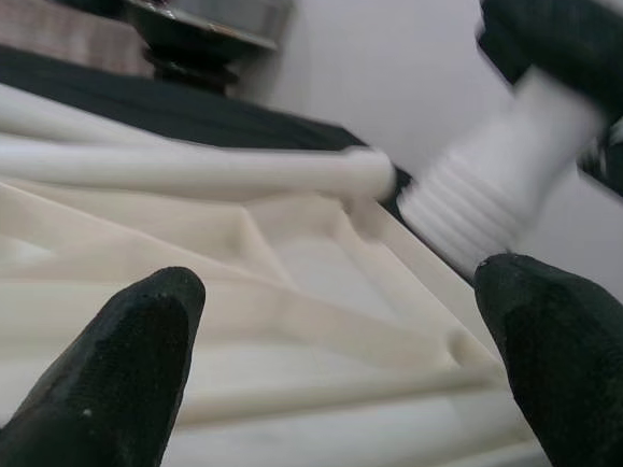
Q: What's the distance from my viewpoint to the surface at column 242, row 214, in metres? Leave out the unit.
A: 0.299
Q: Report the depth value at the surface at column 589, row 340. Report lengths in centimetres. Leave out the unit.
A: 6.7
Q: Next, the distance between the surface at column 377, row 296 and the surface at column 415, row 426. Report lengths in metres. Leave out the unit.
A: 0.128
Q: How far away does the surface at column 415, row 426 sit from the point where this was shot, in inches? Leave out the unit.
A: 7.0
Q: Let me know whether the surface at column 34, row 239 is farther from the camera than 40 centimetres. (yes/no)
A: no
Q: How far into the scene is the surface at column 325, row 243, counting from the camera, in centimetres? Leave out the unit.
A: 35.2
